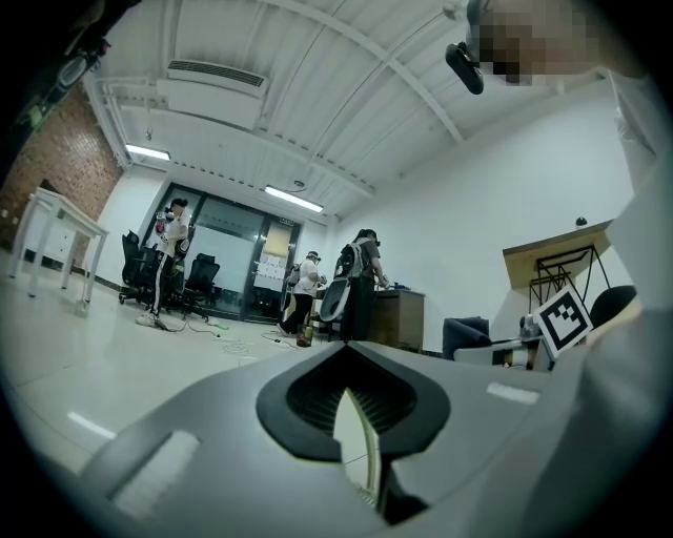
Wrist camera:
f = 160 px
Q1. Need depth of the surface at (443, 215) from the camera.
A1. 1.69m.

Q2. How far does the surface at (261, 287) lie from the point of view of this shot?
A2. 3.30m.

Q3. Which is nearer to us in this shot, the surface at (296, 172) or the surface at (421, 225)?
A3. The surface at (421, 225).

Q4. How far back from the lens is the surface at (256, 298)?
A4. 3.20m.

Q5. Roughly how far is the surface at (312, 177) from the surface at (296, 172) in the actual scene?
A5. 0.34m.

Q6. Estimate the distance from the camera to the surface at (255, 199).
A6. 3.33m.

Q7. How far away does the surface at (312, 177) sit from the point where this was shot?
A7. 2.89m.

